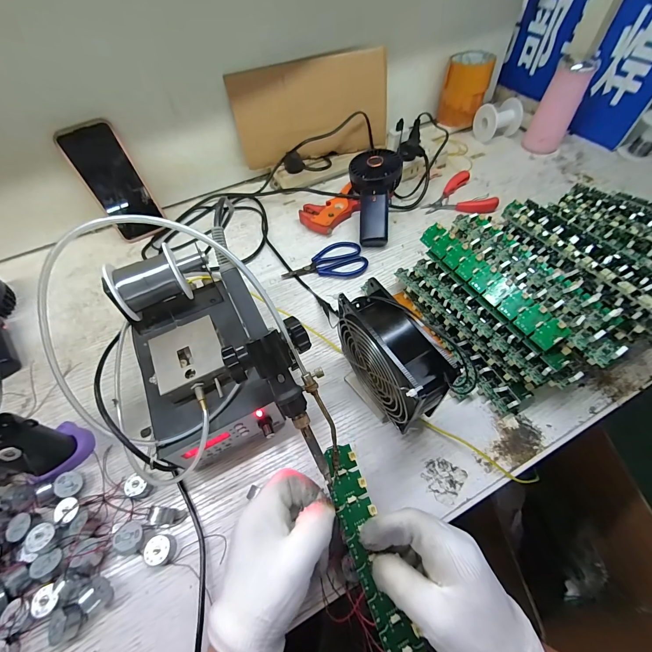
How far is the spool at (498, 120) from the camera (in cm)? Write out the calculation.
Edge pixels: (472, 126), (523, 114)
Real span across the view: about 10.7 cm
Apparent span = sqrt((523 - 472)^2 + (126 - 114)^2) = 52 px
Focal length: about 310 px
Depth = focal length * real span / apparent span = 310 * 10.7 / 52 = 63.8 cm
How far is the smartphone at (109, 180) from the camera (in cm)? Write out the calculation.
Edge pixels: (75, 125), (153, 234)
Real span across the view: about 21.5 cm
Apparent span = sqrt((153 - 75)^2 + (234 - 125)^2) = 134 px
Depth = focal length * real span / apparent span = 310 * 21.5 / 134 = 49.7 cm
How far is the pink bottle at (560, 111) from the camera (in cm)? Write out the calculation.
Edge pixels: (580, 61), (535, 154)
Real span across the view: about 19.0 cm
Apparent span = sqrt((580 - 535)^2 + (154 - 61)^2) = 103 px
Depth = focal length * real span / apparent span = 310 * 19.0 / 103 = 57.2 cm
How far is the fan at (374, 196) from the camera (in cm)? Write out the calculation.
Edge pixels: (375, 149), (375, 247)
Real span across the view: about 16.2 cm
Apparent span = 247 - 149 = 98 px
Depth = focal length * real span / apparent span = 310 * 16.2 / 98 = 51.2 cm
